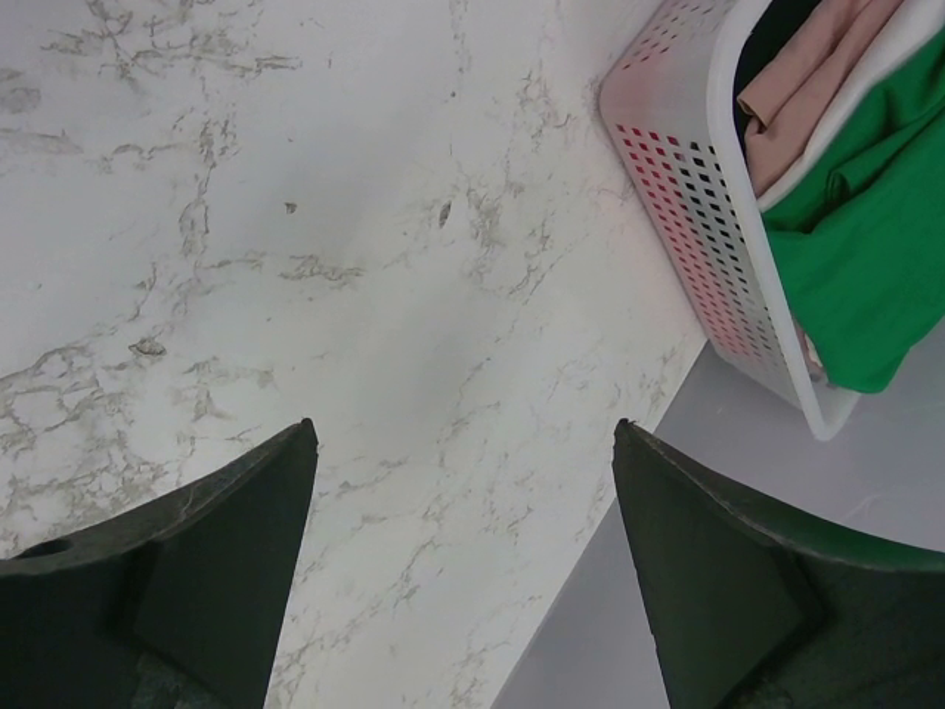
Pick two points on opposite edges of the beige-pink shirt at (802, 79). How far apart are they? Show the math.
Real size ≈ 3.6 cm
Opposite edges: (773, 60), (832, 99)
Apparent size = √((832 − 773)² + (99 − 60)²) = 71 px
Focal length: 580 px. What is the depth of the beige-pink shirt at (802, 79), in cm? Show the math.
Depth = focal length × real size ÷ apparent size = 580 × 3.6 ÷ 71 = 29.4 cm
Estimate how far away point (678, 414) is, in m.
0.498
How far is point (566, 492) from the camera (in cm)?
42.3
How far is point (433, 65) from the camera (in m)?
0.270
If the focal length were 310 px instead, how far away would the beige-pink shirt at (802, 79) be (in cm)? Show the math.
Depth = focal length × real size ÷ apparent size = 310 × 3.6 ÷ 71 = 15.7 cm
